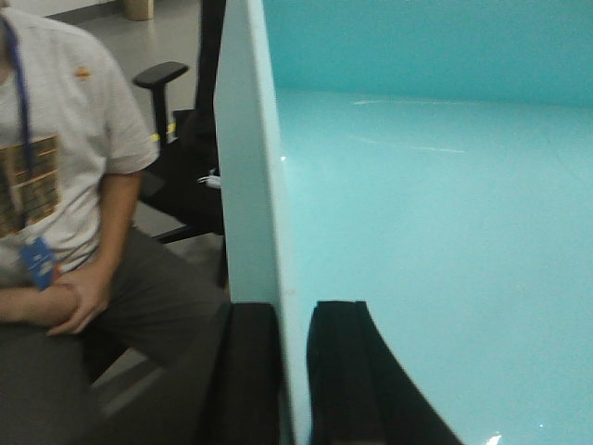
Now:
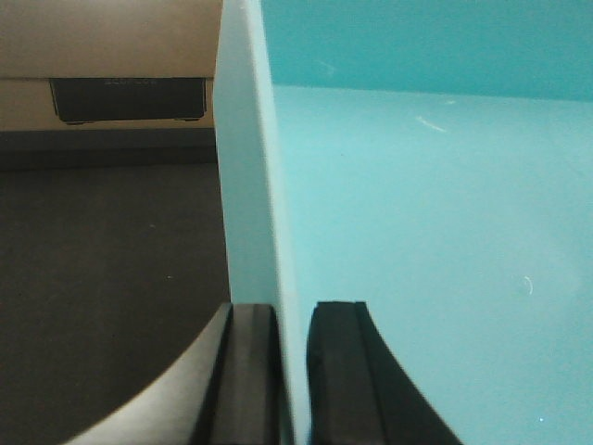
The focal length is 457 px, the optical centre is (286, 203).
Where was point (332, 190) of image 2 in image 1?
[345, 175]
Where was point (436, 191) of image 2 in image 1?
[445, 178]
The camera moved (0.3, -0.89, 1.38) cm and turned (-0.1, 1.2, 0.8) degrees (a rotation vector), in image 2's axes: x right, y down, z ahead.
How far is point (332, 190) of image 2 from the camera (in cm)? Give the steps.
In image 1: (345, 175)
Lens distortion: small
Without the rotation = (345, 175) rotated by (0.1, -1.2, -0.8) degrees = (335, 174)
Disparity in y = 174 - 190 = -16 px
Pixels from centre = 174 - 203 = -29 px
Depth = (focal length * move down - pixels from centre * move ahead) / disparity = (457 * (-0.89) - (-29) * 1.38) / (-16) = (-406.73 - (-40.02)) / (-16) = -366.71 / (-16) = 22.9 cm
